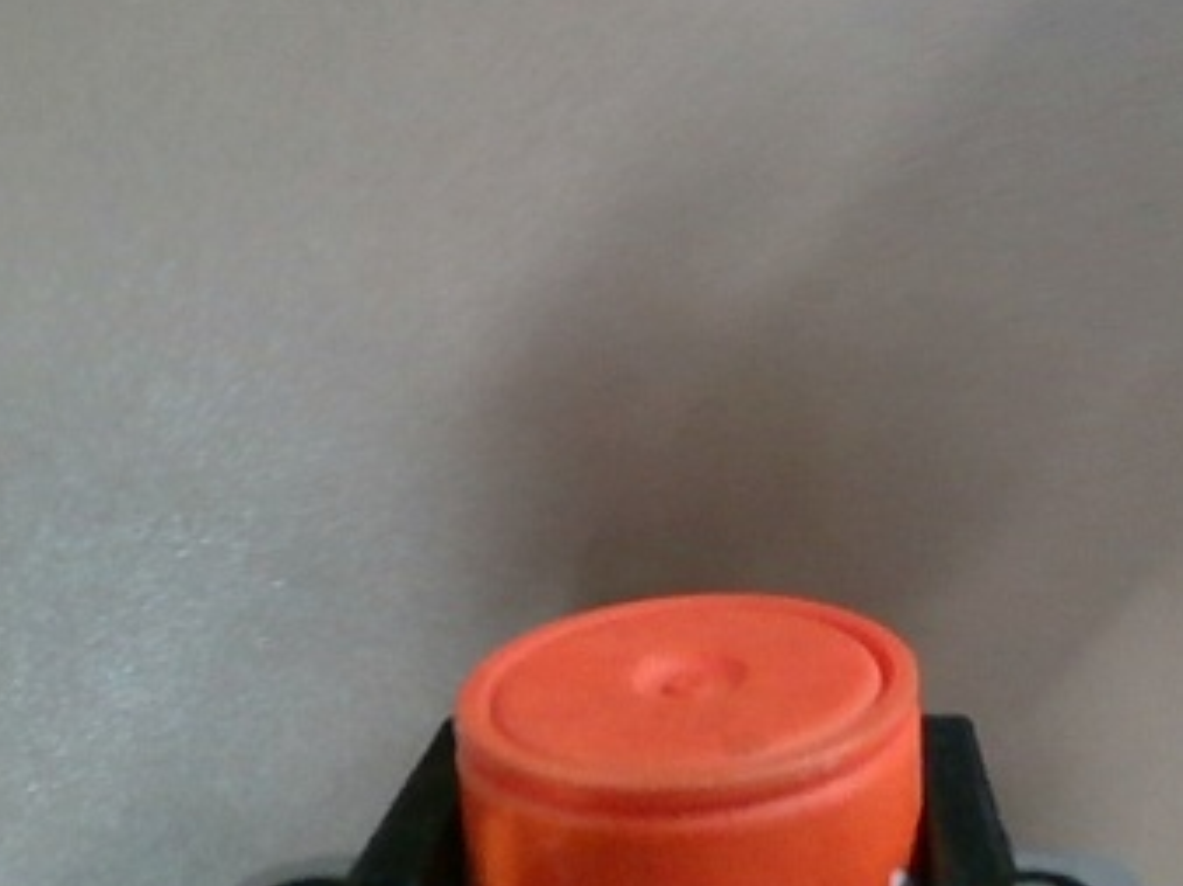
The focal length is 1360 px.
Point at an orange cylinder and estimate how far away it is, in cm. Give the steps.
Position in the image: (687, 768)
Edge pixels: (470, 847), (911, 847)
Apparent size = 911 - 470 = 441 px
Physical size ≈ 4.1 cm
Depth = focal length · physical size / apparent size = 1360 · 4.1 / 441 = 12.6 cm
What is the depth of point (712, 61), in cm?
16.4
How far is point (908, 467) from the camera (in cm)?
17.3
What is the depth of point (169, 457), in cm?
16.6
